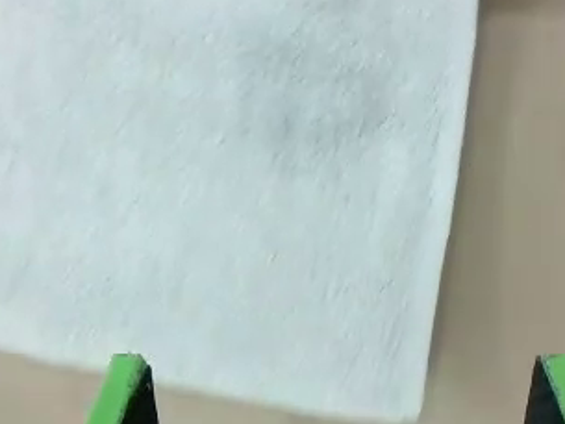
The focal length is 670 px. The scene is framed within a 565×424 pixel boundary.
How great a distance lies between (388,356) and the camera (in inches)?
9.11

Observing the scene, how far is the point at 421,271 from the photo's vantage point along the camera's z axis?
0.722ft

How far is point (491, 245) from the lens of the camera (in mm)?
213

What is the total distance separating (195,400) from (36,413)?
3.13 inches

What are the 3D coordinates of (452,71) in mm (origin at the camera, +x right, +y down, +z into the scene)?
(52, -43, 200)

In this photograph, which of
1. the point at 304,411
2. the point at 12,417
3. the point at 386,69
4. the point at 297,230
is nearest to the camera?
the point at 386,69

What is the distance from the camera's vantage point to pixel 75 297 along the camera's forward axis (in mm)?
252

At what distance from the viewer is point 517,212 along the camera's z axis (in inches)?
8.19

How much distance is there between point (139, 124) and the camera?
226 mm

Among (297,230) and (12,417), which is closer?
(297,230)

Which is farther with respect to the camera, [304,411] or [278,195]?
[304,411]

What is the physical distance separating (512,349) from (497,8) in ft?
0.378

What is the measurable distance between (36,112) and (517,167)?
16.9cm

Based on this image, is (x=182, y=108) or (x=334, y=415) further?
(x=334, y=415)

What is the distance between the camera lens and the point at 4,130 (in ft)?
0.783

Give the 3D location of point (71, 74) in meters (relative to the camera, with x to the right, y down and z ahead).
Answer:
(-0.075, -0.048, 0.227)

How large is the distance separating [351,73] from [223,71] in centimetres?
4.2

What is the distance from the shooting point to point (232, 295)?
23.7cm

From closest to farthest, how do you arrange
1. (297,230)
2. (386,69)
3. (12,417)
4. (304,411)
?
(386,69) → (297,230) → (304,411) → (12,417)

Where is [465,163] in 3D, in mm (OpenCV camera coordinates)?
(58, -15, 208)

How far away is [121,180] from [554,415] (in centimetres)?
16.9

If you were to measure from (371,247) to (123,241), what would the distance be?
0.089m

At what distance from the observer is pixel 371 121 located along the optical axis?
21.0cm
